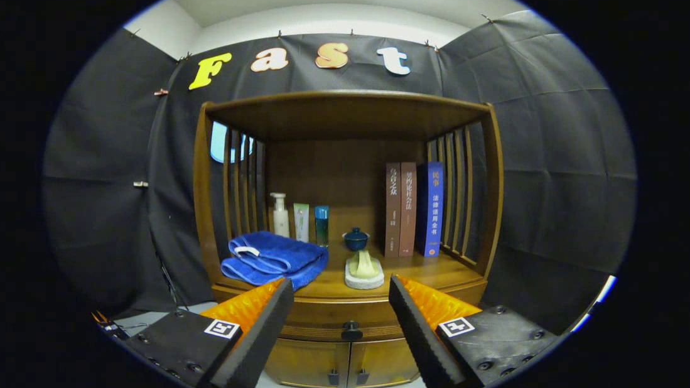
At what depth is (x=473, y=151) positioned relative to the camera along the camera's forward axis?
0.825m

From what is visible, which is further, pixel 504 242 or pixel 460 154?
pixel 504 242

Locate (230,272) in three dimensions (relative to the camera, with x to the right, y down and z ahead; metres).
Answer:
(-0.222, 0.175, 0.329)

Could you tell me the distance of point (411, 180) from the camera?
0.473 m

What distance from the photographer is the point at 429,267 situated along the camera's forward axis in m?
0.405

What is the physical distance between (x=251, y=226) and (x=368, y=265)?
0.339 meters

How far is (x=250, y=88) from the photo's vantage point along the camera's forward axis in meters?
0.899

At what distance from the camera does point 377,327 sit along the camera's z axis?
0.298 metres

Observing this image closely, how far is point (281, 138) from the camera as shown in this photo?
0.558 m

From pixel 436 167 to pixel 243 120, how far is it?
450 millimetres

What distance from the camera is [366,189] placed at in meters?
0.632

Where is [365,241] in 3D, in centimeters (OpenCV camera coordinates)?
(5.6, 14.6, 54.0)

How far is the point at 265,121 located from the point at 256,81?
0.806 m

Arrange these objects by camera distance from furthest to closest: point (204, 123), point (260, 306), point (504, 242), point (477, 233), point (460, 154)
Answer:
point (477, 233), point (504, 242), point (460, 154), point (204, 123), point (260, 306)

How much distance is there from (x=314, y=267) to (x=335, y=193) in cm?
29.6

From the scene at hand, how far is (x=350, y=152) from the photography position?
0.626 m

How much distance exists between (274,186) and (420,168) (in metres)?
0.439

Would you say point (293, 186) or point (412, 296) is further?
point (293, 186)

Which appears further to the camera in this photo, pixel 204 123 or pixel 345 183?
pixel 345 183

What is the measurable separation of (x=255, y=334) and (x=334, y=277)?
1.130 feet

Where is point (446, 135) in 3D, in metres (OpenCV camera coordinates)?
(0.274, -0.179, 0.487)

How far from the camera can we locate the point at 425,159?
632 mm

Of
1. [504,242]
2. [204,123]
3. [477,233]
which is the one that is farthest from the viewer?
[477,233]
